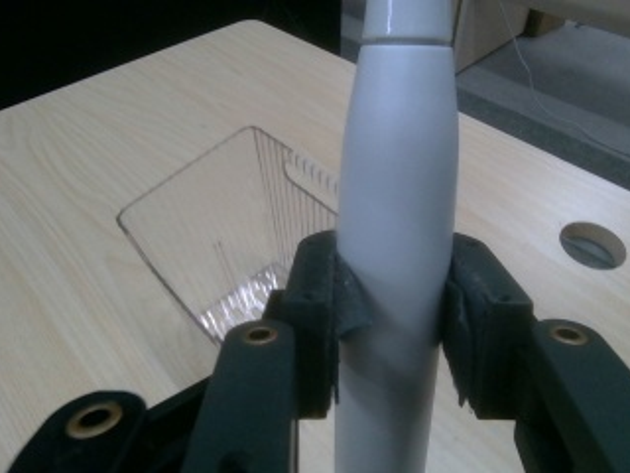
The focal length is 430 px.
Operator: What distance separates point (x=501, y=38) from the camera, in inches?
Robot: 74
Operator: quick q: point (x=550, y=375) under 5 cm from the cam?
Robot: nope
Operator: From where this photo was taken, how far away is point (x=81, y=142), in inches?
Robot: 18
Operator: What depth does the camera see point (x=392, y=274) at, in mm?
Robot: 84
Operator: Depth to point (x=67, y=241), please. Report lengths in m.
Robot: 0.36
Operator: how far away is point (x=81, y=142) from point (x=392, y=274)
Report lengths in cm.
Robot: 45
